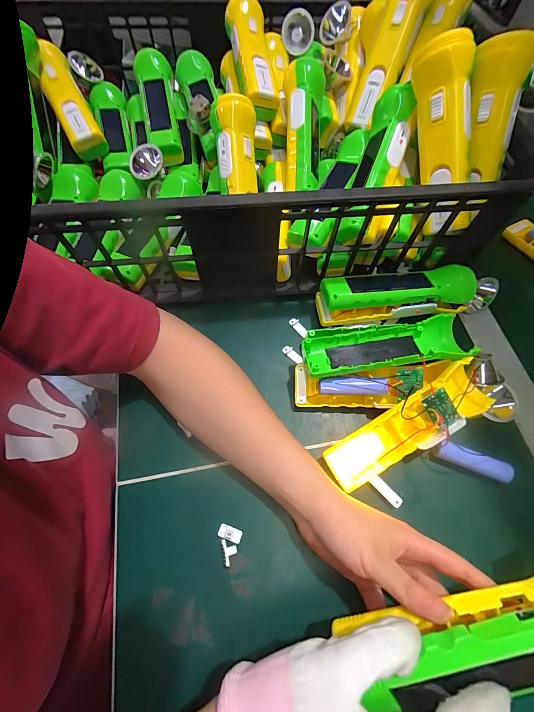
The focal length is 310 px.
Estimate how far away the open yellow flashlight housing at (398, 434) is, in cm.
28.2
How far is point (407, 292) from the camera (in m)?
0.327
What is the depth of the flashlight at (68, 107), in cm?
41.1
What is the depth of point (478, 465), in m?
0.284
